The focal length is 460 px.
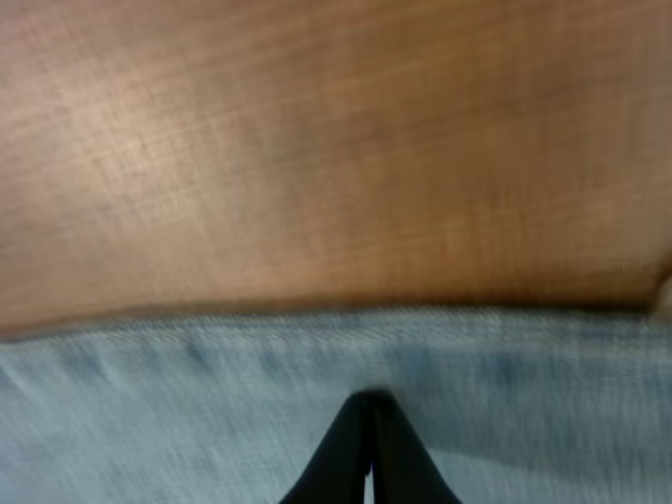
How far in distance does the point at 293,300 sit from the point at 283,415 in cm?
2.9

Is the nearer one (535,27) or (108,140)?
(535,27)

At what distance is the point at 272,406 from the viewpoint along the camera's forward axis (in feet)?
0.34

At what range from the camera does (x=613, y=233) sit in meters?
0.07

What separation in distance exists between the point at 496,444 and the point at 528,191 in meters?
0.05

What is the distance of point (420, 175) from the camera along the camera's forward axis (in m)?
0.08

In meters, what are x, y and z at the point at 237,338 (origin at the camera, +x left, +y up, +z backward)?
(0.021, -0.018, -0.099)

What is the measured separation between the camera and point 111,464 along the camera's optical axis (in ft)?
0.40

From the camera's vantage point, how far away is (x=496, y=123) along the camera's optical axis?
0.07m

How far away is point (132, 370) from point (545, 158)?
0.10 metres

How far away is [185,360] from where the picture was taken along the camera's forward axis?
0.10 m

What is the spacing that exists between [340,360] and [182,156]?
1.99 inches

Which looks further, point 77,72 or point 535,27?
point 77,72

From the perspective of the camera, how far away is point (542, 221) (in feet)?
0.25

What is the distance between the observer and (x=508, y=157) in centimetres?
7.4

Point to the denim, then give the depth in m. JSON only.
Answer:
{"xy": [139, 408], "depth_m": 0.112}

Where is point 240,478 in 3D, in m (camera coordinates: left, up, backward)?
(0.023, -0.055, -0.113)
